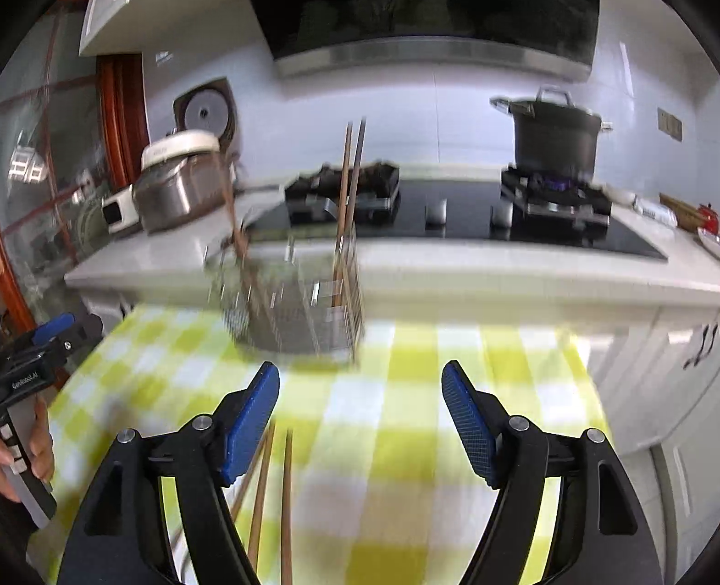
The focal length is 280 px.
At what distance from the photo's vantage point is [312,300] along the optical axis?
0.853 feet

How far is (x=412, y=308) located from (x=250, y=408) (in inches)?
11.24

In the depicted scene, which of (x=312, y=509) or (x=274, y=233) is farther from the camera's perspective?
(x=274, y=233)

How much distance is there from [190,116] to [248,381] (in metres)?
0.95

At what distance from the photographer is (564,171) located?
0.39 metres

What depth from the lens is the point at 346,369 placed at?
316 millimetres

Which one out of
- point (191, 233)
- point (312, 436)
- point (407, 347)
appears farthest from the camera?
point (191, 233)

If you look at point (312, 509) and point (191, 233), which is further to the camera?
point (191, 233)

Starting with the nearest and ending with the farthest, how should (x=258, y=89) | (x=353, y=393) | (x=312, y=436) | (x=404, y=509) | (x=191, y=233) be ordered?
(x=404, y=509)
(x=312, y=436)
(x=353, y=393)
(x=191, y=233)
(x=258, y=89)

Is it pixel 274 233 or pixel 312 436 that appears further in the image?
pixel 274 233

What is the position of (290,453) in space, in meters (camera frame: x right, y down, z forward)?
(-0.065, 0.150, 0.228)

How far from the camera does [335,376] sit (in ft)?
1.02

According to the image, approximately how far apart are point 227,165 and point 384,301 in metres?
0.69

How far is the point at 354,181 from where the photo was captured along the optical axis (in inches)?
10.82

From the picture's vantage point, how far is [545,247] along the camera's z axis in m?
0.32

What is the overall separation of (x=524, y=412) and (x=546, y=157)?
0.45 m

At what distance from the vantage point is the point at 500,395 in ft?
0.84

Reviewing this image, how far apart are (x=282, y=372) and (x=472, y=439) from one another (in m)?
0.28

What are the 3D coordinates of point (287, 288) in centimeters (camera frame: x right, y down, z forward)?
(-6.6, -0.4, 25.4)

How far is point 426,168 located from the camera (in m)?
0.77

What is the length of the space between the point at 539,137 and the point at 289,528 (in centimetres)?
65.8

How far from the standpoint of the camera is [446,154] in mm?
746

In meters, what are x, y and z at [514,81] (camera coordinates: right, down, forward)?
(0.452, -0.621, 0.561)
